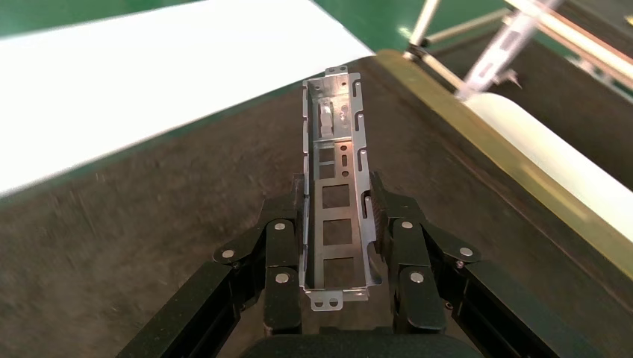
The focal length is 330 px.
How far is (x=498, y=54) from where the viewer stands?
0.46 meters

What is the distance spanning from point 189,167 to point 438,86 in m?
0.29

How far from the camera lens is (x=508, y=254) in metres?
0.28

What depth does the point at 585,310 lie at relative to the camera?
0.872 feet

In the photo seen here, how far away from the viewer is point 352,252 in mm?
149

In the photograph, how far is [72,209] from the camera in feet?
0.80

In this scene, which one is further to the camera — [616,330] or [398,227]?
[616,330]

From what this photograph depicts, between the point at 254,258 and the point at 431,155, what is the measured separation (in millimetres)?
267

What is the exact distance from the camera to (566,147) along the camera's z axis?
1.439 feet

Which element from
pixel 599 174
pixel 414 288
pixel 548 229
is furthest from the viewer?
pixel 599 174

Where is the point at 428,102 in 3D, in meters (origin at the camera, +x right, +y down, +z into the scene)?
(0.126, -0.091, 0.368)

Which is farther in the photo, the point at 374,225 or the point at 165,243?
the point at 165,243

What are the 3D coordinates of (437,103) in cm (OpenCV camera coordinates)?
(13.7, -9.1, 37.0)

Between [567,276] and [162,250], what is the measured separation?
13.27 inches

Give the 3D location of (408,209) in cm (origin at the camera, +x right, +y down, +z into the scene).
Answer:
(3.7, 1.1, 13.1)

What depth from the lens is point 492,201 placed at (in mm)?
313

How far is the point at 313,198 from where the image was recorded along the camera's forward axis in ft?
0.55

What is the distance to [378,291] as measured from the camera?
0.24m

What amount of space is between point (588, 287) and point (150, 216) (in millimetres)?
370

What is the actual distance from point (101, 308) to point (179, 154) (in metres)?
0.13

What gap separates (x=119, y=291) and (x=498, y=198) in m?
0.33

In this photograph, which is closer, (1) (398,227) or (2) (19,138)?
(1) (398,227)

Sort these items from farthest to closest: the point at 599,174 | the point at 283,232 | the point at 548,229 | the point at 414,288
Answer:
1. the point at 599,174
2. the point at 548,229
3. the point at 283,232
4. the point at 414,288
